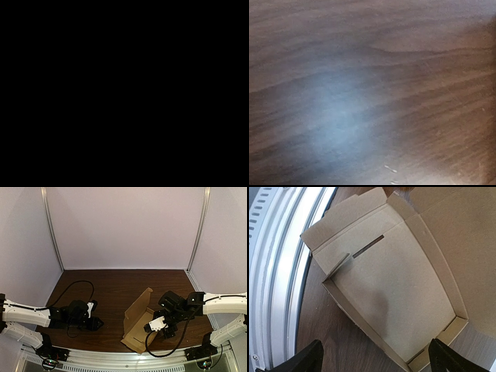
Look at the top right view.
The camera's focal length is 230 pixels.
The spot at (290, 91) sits 143 millimetres from the camera.
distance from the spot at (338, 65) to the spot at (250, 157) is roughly 83 millimetres
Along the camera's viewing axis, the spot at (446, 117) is 183 millimetres out.
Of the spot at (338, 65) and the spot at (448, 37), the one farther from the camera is the spot at (448, 37).
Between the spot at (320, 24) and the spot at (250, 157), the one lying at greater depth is the spot at (320, 24).
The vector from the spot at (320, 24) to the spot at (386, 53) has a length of 54 millimetres.
